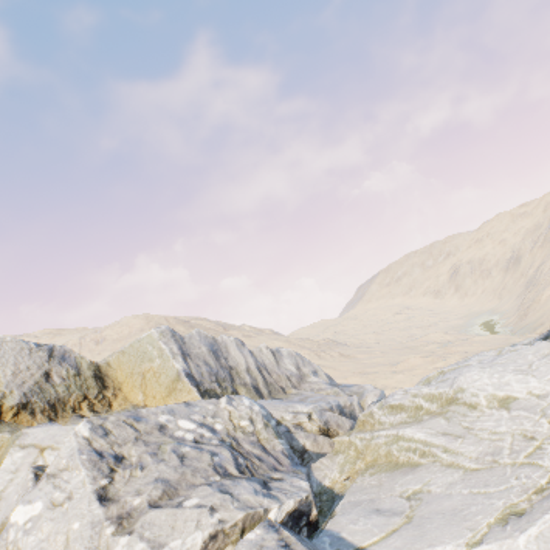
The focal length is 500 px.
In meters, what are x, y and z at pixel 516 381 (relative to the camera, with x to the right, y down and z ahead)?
(5.99, 2.68, 11.36)

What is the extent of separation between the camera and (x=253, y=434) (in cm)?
1403

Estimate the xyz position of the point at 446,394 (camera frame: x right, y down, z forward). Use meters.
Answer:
(4.78, 3.36, 12.92)

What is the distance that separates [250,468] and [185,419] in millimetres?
2426

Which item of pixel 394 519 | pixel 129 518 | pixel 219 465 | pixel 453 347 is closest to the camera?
pixel 129 518

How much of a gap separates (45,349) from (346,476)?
12408 millimetres

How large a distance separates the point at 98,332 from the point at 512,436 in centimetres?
7553

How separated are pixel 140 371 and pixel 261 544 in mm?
14526

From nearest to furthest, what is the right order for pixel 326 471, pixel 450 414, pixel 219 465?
1. pixel 219 465
2. pixel 450 414
3. pixel 326 471

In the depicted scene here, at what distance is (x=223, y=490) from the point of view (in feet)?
30.0

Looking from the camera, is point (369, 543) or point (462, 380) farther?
point (462, 380)

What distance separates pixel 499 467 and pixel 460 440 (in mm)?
1792

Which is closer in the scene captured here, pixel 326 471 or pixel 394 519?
pixel 394 519

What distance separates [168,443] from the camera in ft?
36.1

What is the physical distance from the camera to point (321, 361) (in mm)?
63434

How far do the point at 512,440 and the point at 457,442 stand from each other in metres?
1.52

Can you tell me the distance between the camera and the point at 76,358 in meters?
20.2

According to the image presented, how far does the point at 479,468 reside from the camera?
30.6ft

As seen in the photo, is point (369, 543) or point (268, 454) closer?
point (369, 543)

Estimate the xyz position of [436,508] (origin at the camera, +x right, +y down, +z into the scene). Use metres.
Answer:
(3.06, 4.48, 8.58)

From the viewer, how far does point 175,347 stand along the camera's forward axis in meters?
20.1

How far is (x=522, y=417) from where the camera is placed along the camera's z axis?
989 cm

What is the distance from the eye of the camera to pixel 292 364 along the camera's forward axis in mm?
28189
